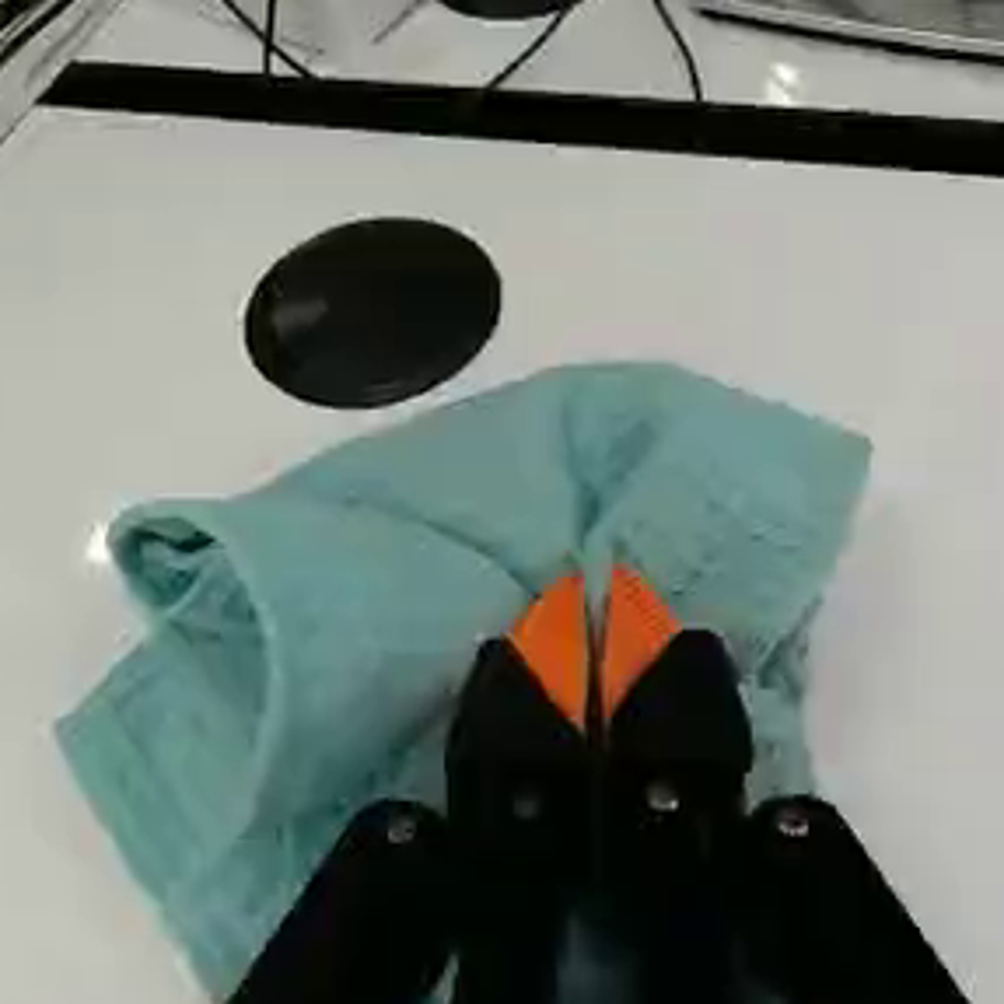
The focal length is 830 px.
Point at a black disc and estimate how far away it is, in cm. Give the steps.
Location: (372, 313)
Edges: (246, 313), (498, 313)
Size in the image = 498 − 246 = 252 px
Actual size ≈ 8.7 cm
Distance from the camera = focal length × actual size ÷ size in the image = 830 × 8.7 ÷ 252 = 28.7 cm
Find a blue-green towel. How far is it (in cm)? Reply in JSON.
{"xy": [327, 603], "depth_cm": 18.0}
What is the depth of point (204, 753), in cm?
18.8
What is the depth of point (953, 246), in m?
0.291
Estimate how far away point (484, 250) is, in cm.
29.9
